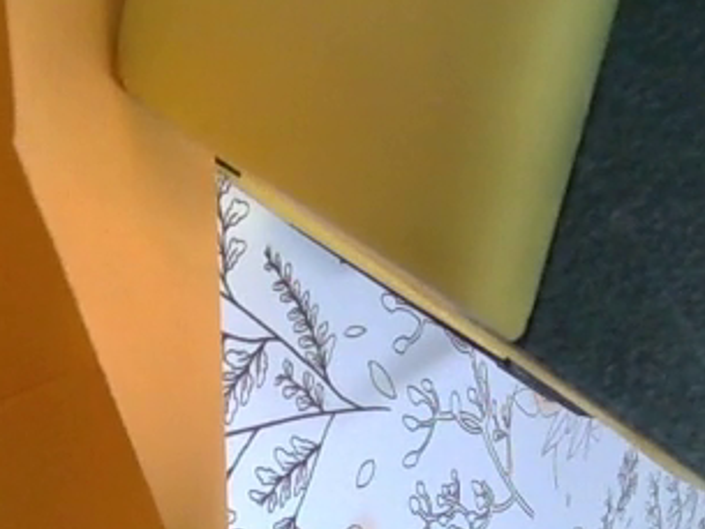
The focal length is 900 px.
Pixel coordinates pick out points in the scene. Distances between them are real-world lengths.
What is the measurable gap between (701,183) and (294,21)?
0.090ft

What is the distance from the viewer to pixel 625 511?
0.935ft

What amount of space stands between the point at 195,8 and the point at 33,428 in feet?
0.178

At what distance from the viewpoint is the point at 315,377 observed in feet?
0.493

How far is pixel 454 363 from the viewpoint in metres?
0.190

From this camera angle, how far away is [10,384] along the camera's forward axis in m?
0.097

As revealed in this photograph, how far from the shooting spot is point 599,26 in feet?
0.178

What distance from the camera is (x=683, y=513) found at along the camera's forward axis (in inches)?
13.34

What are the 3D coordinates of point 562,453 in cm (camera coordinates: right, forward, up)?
(5.4, 24.1, -5.0)

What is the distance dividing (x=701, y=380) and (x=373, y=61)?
28mm

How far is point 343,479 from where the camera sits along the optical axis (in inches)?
6.18

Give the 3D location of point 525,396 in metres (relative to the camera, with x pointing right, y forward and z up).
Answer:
(0.041, 0.221, -0.032)

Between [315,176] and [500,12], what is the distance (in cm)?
1.5

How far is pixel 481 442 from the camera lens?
20.2 cm

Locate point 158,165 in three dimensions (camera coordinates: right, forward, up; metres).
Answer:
(-0.018, 0.083, 0.009)

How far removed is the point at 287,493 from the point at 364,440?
2.3cm

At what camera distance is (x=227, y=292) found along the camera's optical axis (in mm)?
132

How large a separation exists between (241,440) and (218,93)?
0.258 feet
